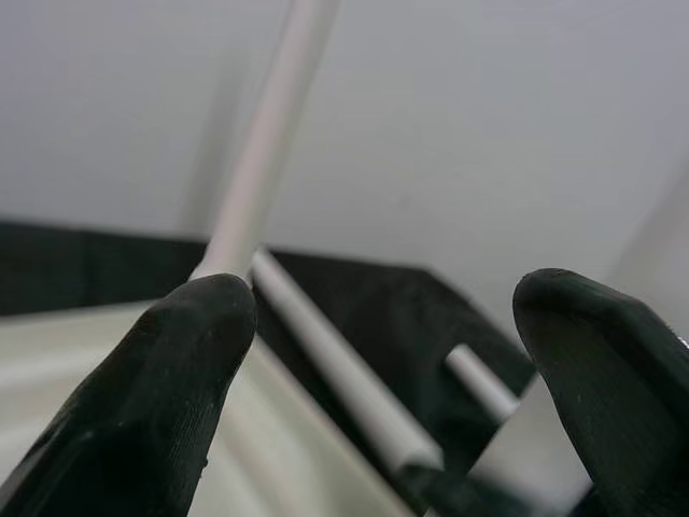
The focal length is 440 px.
Question: Pixel (x=148, y=363) or pixel (x=506, y=231): which one is nearer the camera?
Answer: pixel (x=148, y=363)

Question: Is the camera closer to pixel (x=263, y=494) than to pixel (x=566, y=187)? True or false?
Answer: true

Question: Pixel (x=495, y=232) is further than pixel (x=211, y=83) by how much? (in centimetres) Round it.
Answer: 39 cm

Question: Please tell me the depth of pixel (x=273, y=290) as seen from the camera. (in centimetres) Round it.
Answer: 46 cm

Question: Determine the distance from pixel (x=506, y=231) to pixel (x=566, y=187). (in centimetres) Round it.
Answer: 14 cm

